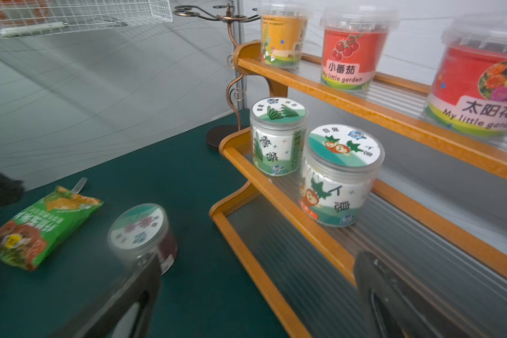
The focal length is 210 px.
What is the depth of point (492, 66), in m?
0.125
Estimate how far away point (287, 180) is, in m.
0.309
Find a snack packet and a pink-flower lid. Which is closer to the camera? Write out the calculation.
Snack packet: at (42, 225), depth ≈ 38.1 cm
Pink-flower lid: at (141, 231), depth ≈ 32.1 cm
Comparison: 32.1 < 38.1
Closer to the camera: pink-flower lid
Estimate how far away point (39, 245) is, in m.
0.359
